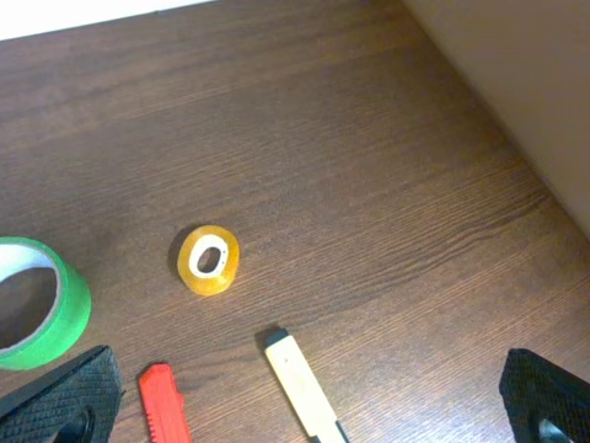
How much do the fingers need to go left or right to get in line with the green tape roll at (4,256)? Measure in centimetres. Use a full sentence.
Answer: Lining my fingers up with the green tape roll at (4,256) takes a sideways move of 23.8cm to the left.
What's the camera's distance to the green tape roll at (4,256)? Measure in centimetres. Use a full sentence.
Answer: Relative to the camera, the green tape roll at (4,256) sits at a depth of 30.2cm.
you need to point at the yellow highlighter - up or down in your camera picture? Use a full sentence.
Answer: Seen from the hand camera, aiming at the yellow highlighter calls for a shift down.
Please say if the smaller amber tape roll at (209,283) is on the left or right of the tool. Use a full sentence.
Answer: Relative to my fingers, the smaller amber tape roll at (209,283) is on my left.
Quick check: fingertips to the yellow highlighter, along the approach axis, how far? Measure in centimetres. Use a full sentence.
Answer: Only counting the approach direction, the yellow highlighter is forward of the fingertip plane by 15.2cm.
how far forward along the tool axis is the smaller amber tape roll at (209,283) relative to the finger tips
Measure in centimetres. Use a full sentence.
Answer: The remaining forward travel before the fingers are even with the smaller amber tape roll at (209,283) is 21.1cm.
